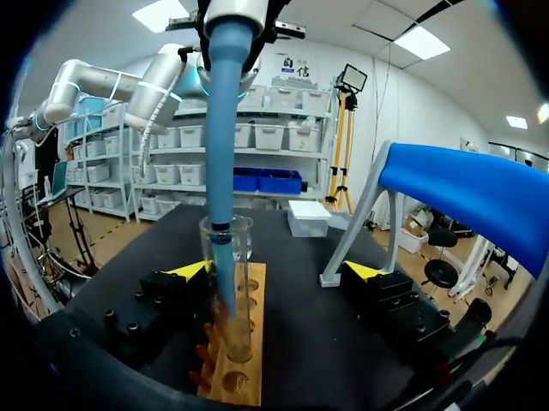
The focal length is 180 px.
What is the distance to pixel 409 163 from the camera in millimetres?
183

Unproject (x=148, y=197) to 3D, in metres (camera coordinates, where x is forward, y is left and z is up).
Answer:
(2.017, 1.771, 0.040)

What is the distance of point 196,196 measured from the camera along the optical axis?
2.067 meters

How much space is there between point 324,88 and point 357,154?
993 mm

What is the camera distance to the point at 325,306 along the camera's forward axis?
0.834 ft

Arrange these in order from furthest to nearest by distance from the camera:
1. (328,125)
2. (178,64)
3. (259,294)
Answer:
(328,125), (178,64), (259,294)

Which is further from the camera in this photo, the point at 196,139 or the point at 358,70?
the point at 196,139

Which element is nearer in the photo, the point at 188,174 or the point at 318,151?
the point at 188,174

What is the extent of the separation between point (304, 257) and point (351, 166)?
2.182m

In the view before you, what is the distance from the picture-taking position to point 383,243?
195.7 centimetres

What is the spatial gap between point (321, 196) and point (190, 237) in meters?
1.577

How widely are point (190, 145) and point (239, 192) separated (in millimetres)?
759

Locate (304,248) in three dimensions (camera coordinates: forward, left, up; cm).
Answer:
(43.2, -6.6, -12.0)

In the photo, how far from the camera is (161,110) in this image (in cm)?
22.6

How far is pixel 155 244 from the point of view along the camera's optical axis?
1.228 ft

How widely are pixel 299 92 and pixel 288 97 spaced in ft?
0.566

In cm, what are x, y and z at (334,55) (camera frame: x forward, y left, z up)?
(183.3, -77.9, 203.0)

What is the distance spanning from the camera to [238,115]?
6.151ft

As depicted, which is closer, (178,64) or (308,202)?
(178,64)

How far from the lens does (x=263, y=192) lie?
176.1 centimetres

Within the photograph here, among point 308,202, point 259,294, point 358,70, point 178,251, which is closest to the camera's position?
point 259,294

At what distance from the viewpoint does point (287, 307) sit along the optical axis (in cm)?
25.3

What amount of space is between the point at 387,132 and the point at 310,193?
62.58 inches
